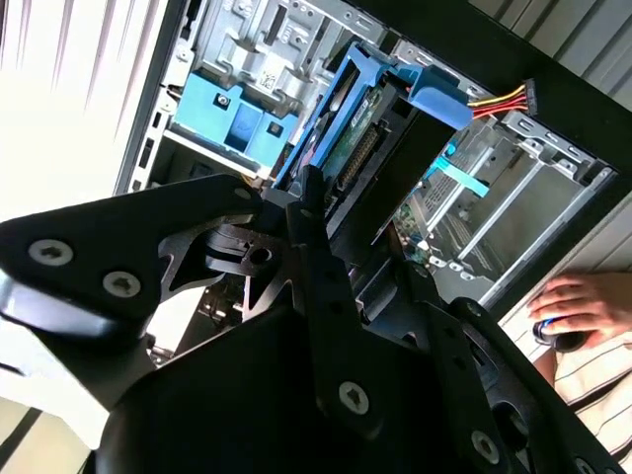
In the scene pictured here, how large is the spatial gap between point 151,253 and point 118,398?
28 millimetres

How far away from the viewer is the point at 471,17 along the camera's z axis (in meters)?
0.246

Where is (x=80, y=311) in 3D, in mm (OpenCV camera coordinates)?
(-38, 12, 63)

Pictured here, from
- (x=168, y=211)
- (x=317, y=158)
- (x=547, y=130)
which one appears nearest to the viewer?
(x=168, y=211)

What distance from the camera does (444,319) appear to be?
100 millimetres

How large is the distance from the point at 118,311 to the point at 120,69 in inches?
10.33

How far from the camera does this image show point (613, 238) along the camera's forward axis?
1.682ft

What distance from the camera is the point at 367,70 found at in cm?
15.2

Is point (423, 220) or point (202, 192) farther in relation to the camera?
point (423, 220)

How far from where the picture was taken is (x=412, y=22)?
0.249 m

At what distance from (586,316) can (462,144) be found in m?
0.328

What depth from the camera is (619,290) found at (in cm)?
51.5

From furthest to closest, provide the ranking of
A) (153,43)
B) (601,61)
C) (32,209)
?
(32,209) → (601,61) → (153,43)

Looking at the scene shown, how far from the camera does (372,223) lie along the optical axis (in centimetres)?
14.4

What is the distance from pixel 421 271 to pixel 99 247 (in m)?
0.096

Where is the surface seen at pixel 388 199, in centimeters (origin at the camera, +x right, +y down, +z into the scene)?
(2.6, -1.2, 13.9)

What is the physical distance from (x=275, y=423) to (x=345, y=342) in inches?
0.82

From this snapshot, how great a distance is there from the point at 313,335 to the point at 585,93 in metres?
0.291

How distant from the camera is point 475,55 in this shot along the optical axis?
0.843 feet

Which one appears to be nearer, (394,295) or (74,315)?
(74,315)

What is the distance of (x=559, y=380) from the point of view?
73.9 cm

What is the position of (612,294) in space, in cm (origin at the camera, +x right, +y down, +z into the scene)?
(39.5, 7.9, 51.2)

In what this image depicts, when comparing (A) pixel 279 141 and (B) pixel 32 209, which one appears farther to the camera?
(B) pixel 32 209
